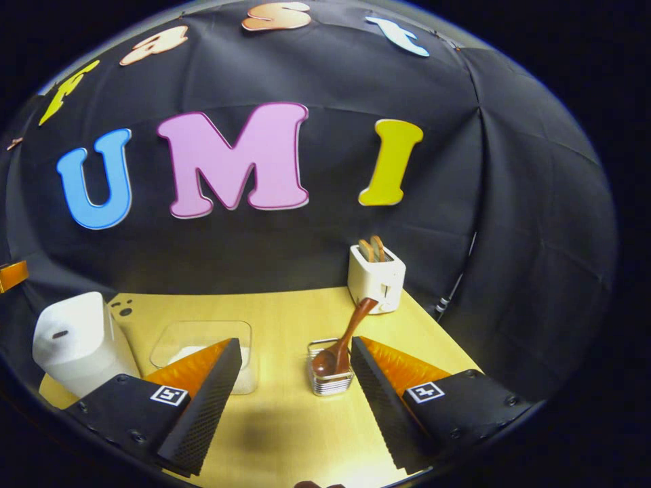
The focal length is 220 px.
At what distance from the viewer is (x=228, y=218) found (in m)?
0.52

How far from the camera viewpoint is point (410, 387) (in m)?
0.08

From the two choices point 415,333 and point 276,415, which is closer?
point 276,415

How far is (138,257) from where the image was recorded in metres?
0.50

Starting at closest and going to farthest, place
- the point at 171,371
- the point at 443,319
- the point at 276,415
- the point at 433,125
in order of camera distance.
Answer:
the point at 171,371 < the point at 276,415 < the point at 433,125 < the point at 443,319

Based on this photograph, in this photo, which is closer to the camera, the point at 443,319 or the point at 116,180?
the point at 116,180

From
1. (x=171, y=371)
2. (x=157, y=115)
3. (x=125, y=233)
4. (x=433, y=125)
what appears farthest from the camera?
(x=433, y=125)

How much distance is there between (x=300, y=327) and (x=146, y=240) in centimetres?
53.0

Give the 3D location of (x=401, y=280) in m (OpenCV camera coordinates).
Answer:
(0.214, 0.112, 0.578)

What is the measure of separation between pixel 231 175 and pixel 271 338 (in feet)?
1.54

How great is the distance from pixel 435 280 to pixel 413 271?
0.11m

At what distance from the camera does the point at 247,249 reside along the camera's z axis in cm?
59.8

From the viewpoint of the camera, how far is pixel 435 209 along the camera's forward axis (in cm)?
66.3

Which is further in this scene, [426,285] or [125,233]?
[426,285]

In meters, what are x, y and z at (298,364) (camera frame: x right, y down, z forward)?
(-0.048, 0.305, 0.414)

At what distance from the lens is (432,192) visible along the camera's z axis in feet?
2.10

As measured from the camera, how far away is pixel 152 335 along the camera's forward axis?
0.42 metres

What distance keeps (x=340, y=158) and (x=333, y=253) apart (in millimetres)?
334

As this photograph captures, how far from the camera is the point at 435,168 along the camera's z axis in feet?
1.98

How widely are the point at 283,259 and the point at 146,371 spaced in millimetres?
539

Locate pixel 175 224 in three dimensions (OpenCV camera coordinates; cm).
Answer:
(-39.1, -6.2, 47.6)

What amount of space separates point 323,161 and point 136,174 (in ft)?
1.59

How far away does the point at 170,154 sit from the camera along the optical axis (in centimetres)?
37.1
